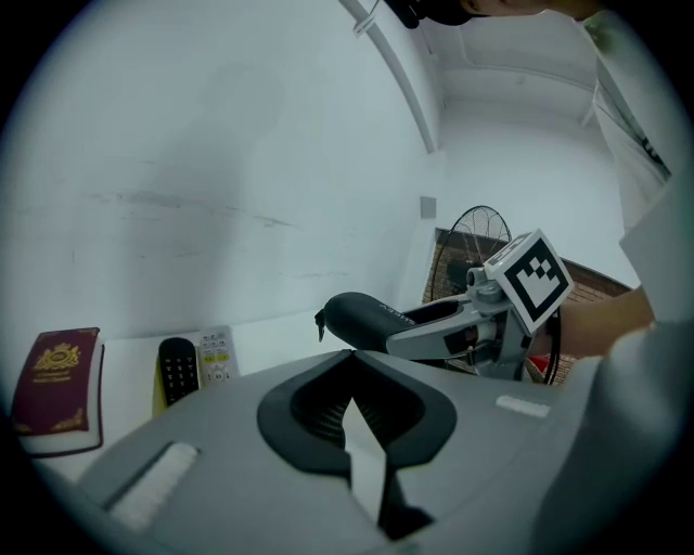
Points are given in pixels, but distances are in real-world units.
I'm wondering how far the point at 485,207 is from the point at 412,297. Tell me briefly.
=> Just about 110.1 cm.
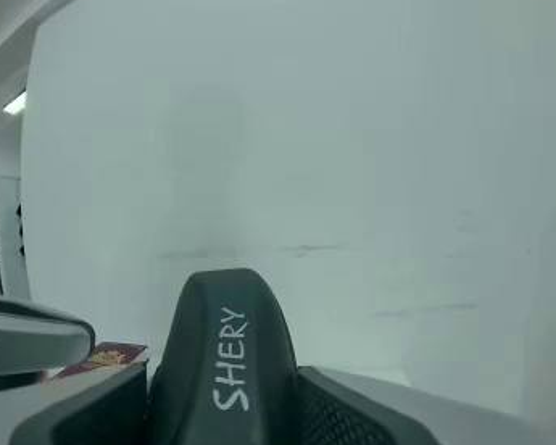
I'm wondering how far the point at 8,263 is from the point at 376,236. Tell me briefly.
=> Just about 307.0 cm.
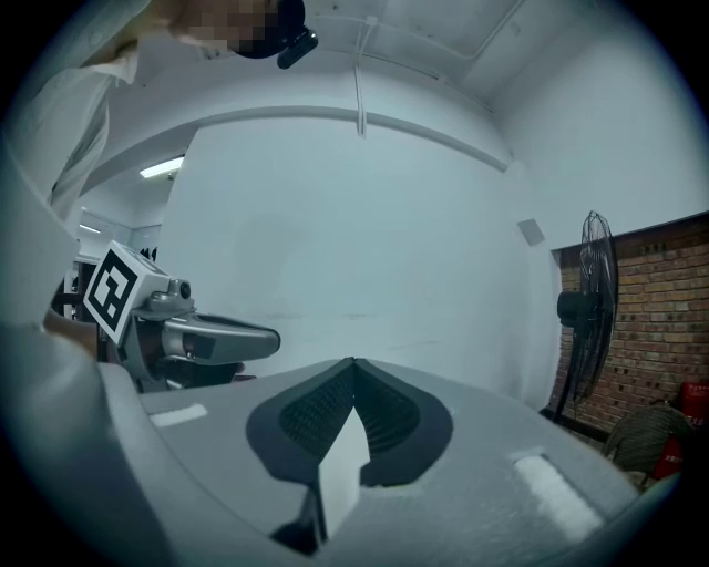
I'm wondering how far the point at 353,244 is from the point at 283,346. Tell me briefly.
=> Just about 48.8 cm.
